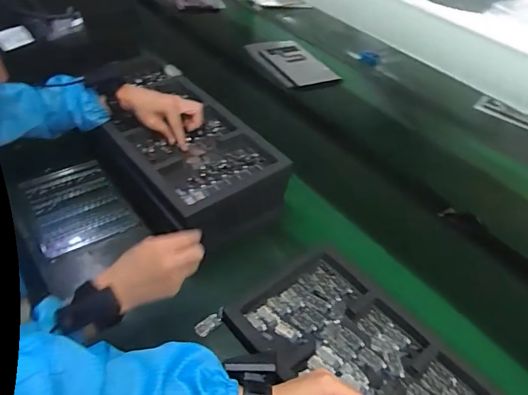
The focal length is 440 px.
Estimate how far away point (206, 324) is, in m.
0.68
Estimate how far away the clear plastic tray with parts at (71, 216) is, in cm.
85.1
